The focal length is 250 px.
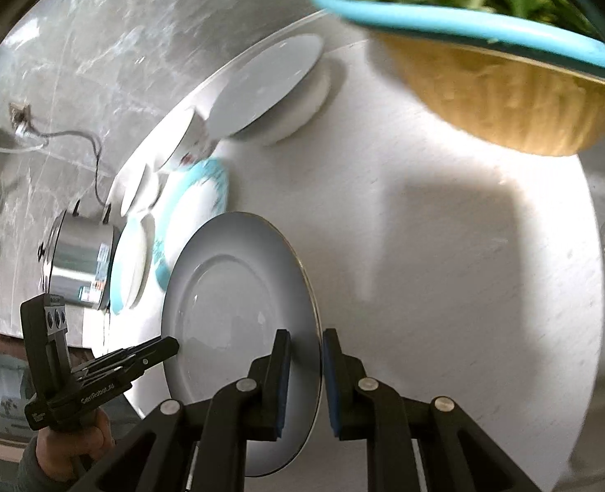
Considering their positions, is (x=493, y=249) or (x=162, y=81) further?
(x=162, y=81)

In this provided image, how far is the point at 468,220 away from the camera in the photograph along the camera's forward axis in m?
0.130

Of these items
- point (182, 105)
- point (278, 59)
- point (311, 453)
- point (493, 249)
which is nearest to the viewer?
point (493, 249)

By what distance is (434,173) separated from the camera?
5.94 inches

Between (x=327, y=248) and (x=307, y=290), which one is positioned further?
(x=327, y=248)

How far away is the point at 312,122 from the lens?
0.237 m

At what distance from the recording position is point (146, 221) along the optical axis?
1.535 feet

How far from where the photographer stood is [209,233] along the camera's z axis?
181mm

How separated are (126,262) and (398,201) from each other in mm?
564

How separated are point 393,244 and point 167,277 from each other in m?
0.292

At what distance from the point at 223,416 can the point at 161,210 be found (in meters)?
0.448

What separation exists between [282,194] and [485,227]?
0.555ft

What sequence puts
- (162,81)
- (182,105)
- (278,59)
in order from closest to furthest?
(278,59)
(162,81)
(182,105)

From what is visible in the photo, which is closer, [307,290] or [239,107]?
[307,290]

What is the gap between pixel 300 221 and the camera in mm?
206

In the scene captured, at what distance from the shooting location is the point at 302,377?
0.114 meters

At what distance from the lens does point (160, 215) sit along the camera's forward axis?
409mm

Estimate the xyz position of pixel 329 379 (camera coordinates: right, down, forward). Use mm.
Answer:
(10, 48, 82)

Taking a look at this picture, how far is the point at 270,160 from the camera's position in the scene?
0.255m

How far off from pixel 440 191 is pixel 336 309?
0.107 metres

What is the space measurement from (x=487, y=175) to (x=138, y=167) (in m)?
0.579

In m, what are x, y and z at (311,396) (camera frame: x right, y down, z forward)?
(0.005, 0.073, 0.107)

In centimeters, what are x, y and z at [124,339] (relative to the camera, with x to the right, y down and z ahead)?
(-37.2, 18.3, 40.4)
